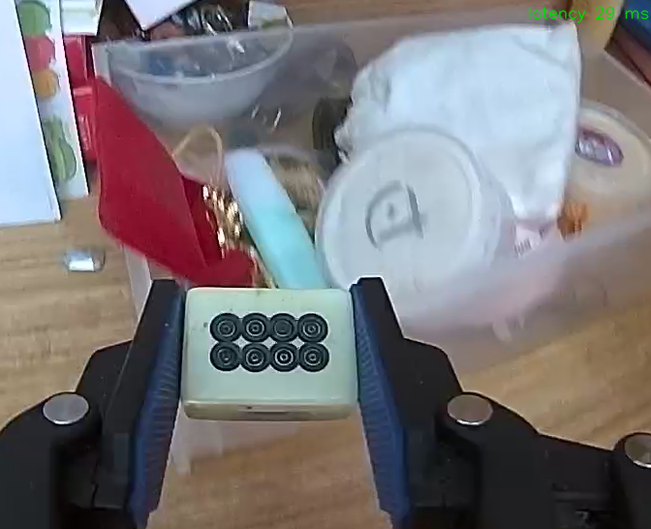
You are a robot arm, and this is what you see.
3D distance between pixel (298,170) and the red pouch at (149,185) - 87mm
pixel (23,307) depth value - 230mm
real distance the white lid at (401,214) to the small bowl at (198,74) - 134mm
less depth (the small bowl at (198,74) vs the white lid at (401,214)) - The white lid
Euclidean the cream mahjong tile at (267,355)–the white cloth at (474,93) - 166mm
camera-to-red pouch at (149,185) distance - 170mm
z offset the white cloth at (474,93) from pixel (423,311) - 64mm
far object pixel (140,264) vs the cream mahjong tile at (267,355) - Pixel (140,264)
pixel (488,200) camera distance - 179mm
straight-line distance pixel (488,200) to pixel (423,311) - 42mm
